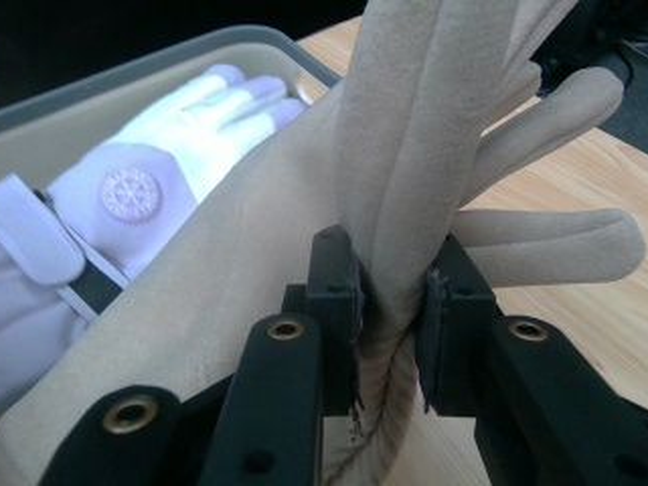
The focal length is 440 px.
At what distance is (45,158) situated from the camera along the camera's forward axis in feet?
0.970

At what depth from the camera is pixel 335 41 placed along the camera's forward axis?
0.467 meters

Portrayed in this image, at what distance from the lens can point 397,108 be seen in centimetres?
7.6

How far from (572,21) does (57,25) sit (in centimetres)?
130.9

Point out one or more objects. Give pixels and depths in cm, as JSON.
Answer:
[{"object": "white glove", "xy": [100, 215], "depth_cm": 23.2}, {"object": "tray", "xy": [33, 122], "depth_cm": 28.1}]

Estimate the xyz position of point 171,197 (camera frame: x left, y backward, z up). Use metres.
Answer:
(0.085, -0.248, 0.025)

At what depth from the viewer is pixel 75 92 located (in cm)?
28.6

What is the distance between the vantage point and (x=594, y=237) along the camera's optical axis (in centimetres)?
9.4

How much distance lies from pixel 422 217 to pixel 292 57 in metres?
0.282

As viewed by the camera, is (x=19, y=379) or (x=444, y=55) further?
(x=19, y=379)

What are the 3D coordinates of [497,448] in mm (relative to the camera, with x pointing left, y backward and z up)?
(-27, -67, -32)

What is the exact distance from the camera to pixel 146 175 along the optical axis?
0.245 metres

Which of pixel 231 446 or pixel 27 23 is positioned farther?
pixel 27 23

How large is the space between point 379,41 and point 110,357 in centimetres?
9.9

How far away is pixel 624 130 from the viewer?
4.132ft

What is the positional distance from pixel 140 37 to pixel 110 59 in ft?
0.267

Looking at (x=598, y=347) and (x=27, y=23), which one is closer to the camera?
(x=598, y=347)

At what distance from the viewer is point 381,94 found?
76 millimetres
